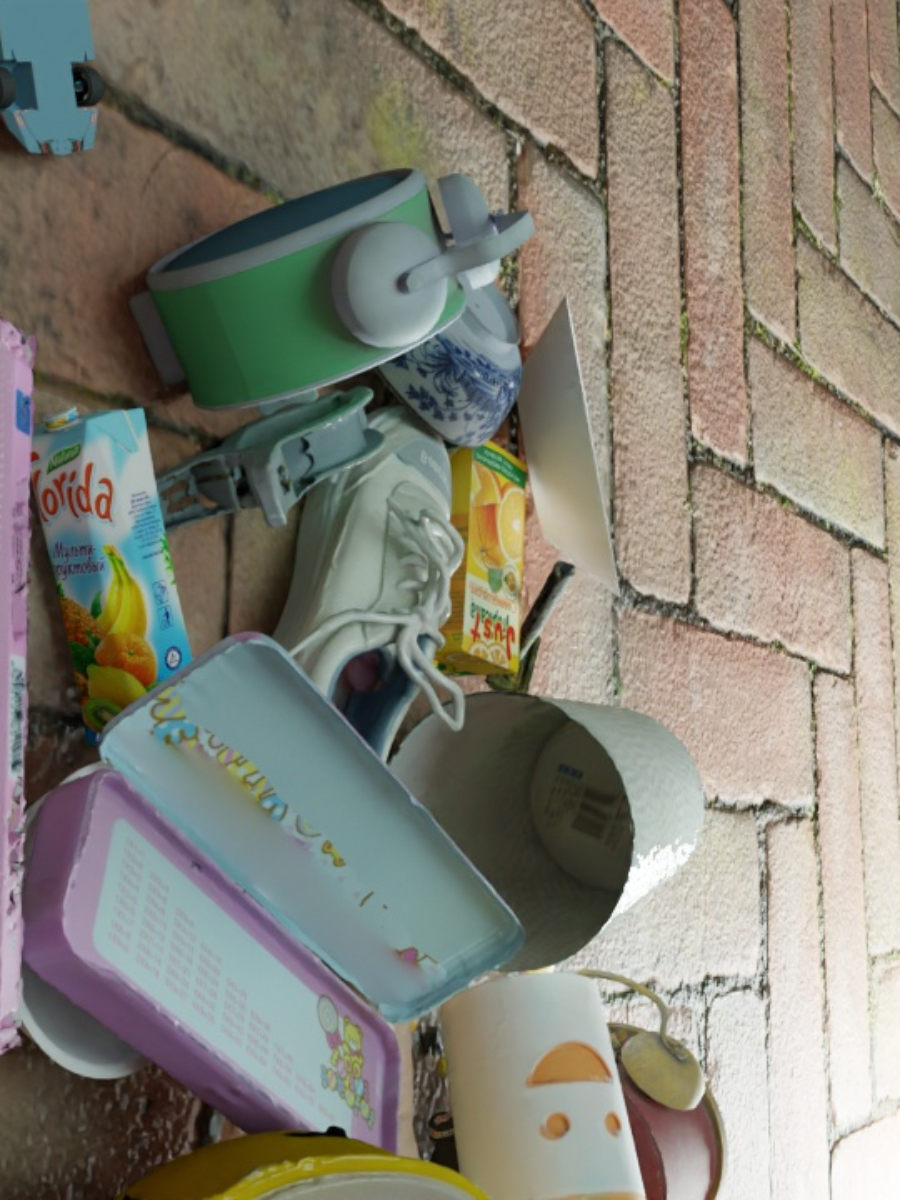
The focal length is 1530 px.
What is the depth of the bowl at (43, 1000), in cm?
55.0
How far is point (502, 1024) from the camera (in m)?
0.819
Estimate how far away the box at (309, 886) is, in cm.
56.3
